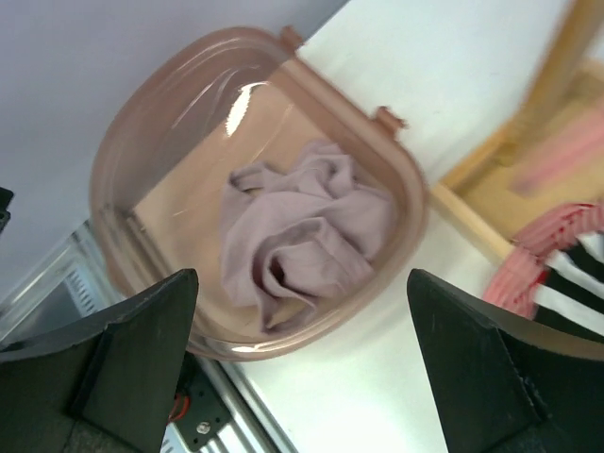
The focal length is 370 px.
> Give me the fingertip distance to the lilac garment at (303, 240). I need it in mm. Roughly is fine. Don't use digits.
Two hundred sixty-five millimetres
